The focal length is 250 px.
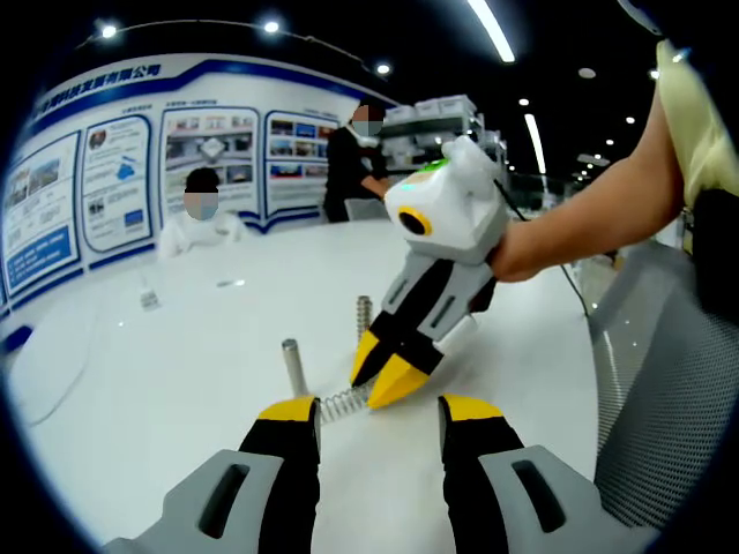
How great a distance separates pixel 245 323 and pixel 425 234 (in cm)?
26.2

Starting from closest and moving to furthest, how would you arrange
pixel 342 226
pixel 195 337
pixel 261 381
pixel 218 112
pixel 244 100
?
pixel 261 381 → pixel 195 337 → pixel 342 226 → pixel 218 112 → pixel 244 100

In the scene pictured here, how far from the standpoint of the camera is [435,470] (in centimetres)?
11.9

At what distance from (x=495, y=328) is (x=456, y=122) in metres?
2.498

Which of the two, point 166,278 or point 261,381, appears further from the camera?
point 166,278

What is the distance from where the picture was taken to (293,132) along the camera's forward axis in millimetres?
2062

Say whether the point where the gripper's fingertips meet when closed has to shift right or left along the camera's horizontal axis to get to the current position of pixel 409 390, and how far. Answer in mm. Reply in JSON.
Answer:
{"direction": "right", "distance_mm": 22}

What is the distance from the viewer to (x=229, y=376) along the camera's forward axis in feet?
0.643

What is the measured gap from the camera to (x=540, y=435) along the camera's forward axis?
4.97 inches

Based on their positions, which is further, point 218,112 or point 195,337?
point 218,112

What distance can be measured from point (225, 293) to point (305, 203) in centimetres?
225.3

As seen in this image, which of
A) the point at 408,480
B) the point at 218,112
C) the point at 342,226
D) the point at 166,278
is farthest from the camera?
the point at 218,112

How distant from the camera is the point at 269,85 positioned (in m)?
1.657

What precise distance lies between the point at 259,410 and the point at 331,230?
3.344 feet

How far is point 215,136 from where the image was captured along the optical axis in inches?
58.89

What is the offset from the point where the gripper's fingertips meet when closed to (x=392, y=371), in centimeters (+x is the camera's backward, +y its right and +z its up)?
(-4.7, 0.9, -0.3)

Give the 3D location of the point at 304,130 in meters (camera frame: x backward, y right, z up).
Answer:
(-2.138, -0.738, 1.600)

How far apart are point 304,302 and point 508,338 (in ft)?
0.948

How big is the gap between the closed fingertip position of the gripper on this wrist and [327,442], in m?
0.069

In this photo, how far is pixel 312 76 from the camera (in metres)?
1.930

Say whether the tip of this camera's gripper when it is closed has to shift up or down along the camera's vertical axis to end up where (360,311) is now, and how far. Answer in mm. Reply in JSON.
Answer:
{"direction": "up", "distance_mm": 32}

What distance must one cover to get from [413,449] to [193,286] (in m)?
0.516

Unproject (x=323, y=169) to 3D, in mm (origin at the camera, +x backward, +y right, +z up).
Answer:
(-2462, -560, 1264)

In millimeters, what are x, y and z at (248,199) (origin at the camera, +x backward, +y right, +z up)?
(-1957, -1162, 778)

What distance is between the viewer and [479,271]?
15.9 cm

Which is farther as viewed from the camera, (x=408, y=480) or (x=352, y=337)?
(x=352, y=337)

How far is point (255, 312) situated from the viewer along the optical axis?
32.7cm
